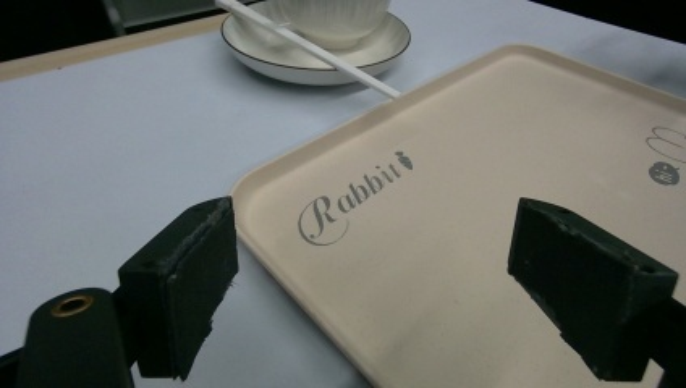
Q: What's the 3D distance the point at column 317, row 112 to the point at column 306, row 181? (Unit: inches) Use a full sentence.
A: The distance of the point at column 317, row 112 from the point at column 306, row 181 is about 3.5 inches.
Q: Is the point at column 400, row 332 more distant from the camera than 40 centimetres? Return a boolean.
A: false
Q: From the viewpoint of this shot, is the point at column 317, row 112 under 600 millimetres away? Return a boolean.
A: true
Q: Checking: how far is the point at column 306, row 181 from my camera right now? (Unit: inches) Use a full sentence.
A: In this image, the depth of the point at column 306, row 181 is roughly 9.4 inches.
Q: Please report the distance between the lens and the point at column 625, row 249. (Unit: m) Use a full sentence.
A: The distance from the camera to the point at column 625, row 249 is 0.069 metres.
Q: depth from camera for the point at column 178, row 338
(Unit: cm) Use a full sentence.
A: Relative to the camera, the point at column 178, row 338 sits at a depth of 6.6 centimetres.
